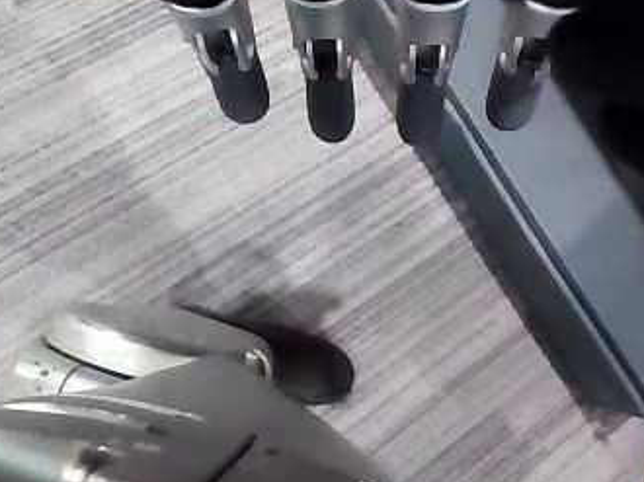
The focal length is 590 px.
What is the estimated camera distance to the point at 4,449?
0.467 ft

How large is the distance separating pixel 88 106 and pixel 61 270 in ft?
0.490

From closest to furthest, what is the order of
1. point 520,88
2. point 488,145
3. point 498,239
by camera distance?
point 520,88
point 488,145
point 498,239

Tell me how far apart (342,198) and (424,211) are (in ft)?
0.280

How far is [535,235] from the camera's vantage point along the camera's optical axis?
521 millimetres

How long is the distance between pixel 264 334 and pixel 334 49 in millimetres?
438

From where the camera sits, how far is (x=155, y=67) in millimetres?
586

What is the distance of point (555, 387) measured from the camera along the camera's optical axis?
585 mm

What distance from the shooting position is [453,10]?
0.133 meters

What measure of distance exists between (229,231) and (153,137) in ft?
0.359

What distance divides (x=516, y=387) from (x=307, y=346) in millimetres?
219

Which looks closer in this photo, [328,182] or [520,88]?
[520,88]

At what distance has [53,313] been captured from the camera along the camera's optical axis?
0.549 m

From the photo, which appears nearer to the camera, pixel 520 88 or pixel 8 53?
pixel 520 88

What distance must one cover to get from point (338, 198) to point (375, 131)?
80 millimetres

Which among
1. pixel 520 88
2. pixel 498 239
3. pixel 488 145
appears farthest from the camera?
pixel 498 239

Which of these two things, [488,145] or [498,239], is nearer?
[488,145]

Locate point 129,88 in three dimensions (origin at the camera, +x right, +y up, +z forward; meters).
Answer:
(-0.173, 0.139, 0.580)

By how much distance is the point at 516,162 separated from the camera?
532 mm

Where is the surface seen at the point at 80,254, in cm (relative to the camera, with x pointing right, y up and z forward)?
(-21.0, -1.3, 55.8)

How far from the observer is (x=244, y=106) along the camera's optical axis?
165mm

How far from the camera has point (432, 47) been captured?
0.482 feet

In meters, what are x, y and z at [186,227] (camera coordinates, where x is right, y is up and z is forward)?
(-0.123, 0.012, 0.573)
